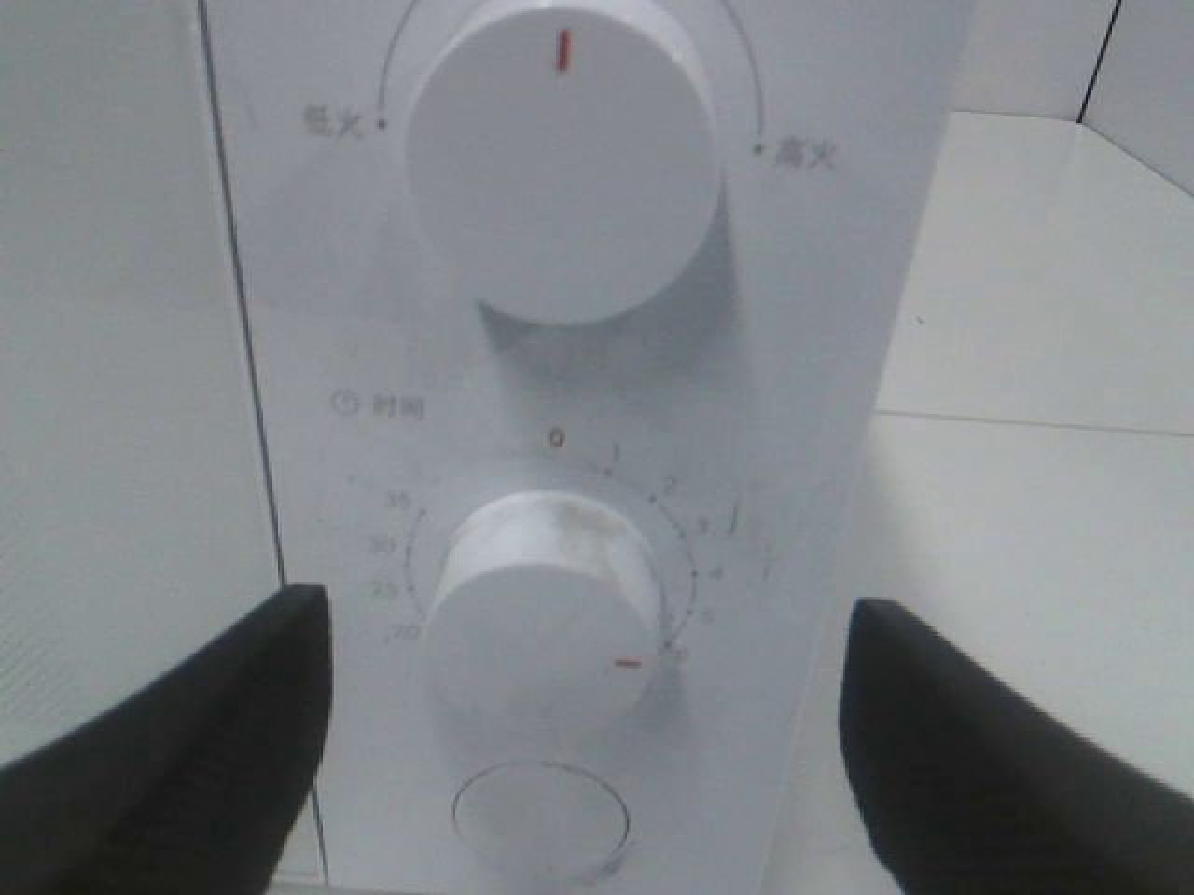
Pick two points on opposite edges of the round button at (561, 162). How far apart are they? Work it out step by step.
True span: about 3.5 cm
Edges: (405, 162), (719, 162)
Apparent span = 719 - 405 = 314 px
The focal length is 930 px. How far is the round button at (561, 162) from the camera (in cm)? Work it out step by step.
Distance from the camera = focal length * true span / apparent span = 930 * 3.5 / 314 = 10.4 cm
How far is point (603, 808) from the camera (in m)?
0.19
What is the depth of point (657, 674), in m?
0.17
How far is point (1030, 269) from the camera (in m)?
0.54
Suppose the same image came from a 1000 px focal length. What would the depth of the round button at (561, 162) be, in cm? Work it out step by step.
Distance from the camera = focal length * true span / apparent span = 1000 * 3.5 / 314 = 11.1 cm
